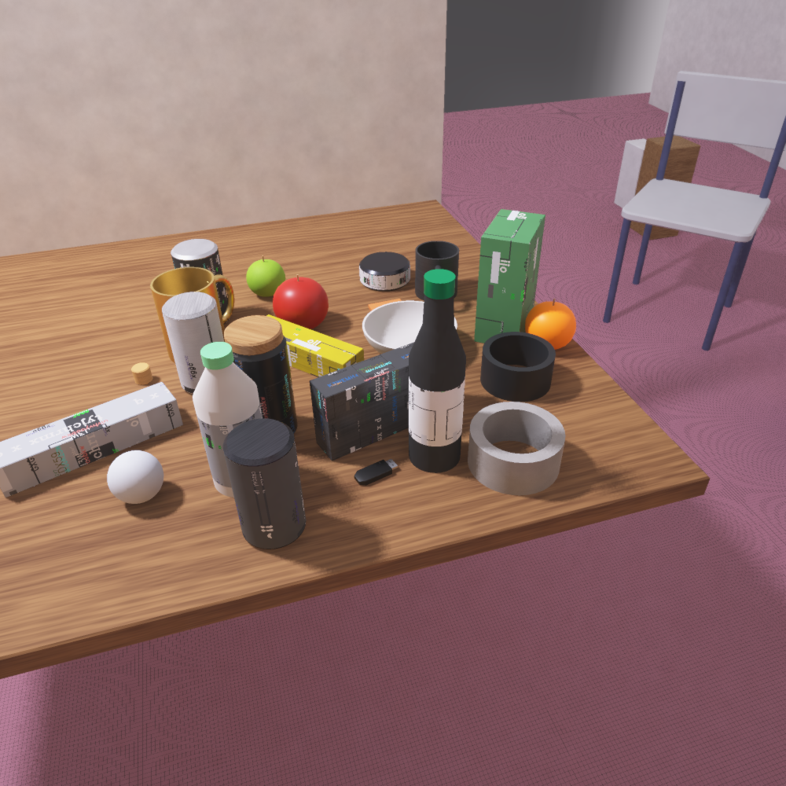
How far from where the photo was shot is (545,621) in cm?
156.2

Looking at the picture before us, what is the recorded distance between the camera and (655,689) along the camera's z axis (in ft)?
4.673

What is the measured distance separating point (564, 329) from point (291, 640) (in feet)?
3.373

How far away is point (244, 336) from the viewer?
71.2 centimetres

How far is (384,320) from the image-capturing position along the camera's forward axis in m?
0.974

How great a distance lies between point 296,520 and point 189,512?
131mm

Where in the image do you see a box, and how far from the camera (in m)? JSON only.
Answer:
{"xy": [508, 273], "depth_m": 0.881}

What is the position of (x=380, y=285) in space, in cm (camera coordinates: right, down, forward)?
(-2.0, -17.6, 108.1)

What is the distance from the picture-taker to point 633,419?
0.817m

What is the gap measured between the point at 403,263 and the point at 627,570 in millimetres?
1056

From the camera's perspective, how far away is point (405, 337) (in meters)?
0.969

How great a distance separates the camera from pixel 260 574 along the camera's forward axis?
63.9 centimetres

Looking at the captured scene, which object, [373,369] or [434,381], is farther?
[373,369]

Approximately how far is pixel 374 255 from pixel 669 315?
1.935 m

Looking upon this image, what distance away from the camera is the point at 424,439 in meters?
0.721

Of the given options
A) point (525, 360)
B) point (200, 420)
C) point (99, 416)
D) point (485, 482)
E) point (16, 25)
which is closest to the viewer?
point (200, 420)

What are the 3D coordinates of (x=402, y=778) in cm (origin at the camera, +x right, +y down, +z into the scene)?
(1.8, 75.3, 129.0)

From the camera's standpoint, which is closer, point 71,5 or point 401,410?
point 401,410
